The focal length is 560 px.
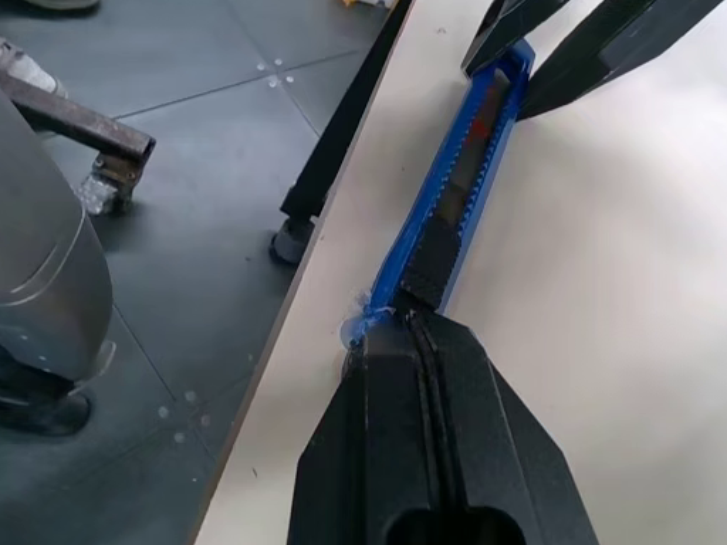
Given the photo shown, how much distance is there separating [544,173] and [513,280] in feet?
0.112

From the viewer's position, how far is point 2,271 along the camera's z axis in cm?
27.8

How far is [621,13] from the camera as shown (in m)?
0.134

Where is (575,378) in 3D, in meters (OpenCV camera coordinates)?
(0.046, 0.023, 0.120)

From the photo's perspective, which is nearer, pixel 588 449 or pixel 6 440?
pixel 588 449

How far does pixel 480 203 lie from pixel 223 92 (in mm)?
986

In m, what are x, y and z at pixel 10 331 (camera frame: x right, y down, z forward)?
(-0.208, 0.035, 0.336)

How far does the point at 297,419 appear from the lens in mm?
98

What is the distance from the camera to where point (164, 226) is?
88.9cm

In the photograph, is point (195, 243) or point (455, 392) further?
point (195, 243)

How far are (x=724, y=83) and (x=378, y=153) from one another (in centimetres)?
15.5

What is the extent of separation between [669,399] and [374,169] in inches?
3.46

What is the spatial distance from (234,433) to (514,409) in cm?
5.0

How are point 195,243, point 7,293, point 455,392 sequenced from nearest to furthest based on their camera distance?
point 455,392, point 7,293, point 195,243

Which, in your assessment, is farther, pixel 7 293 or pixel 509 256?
pixel 7 293

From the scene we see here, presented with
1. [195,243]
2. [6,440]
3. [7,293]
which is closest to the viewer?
[7,293]

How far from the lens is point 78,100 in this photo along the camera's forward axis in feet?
2.980

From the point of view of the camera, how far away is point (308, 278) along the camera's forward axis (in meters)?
0.109

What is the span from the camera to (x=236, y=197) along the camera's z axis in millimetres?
957

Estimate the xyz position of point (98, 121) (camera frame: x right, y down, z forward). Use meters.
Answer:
(-0.357, -0.205, 0.774)

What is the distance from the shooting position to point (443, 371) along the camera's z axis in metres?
0.072

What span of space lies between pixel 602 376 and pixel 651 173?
0.071m

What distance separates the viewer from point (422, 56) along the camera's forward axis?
0.146 metres
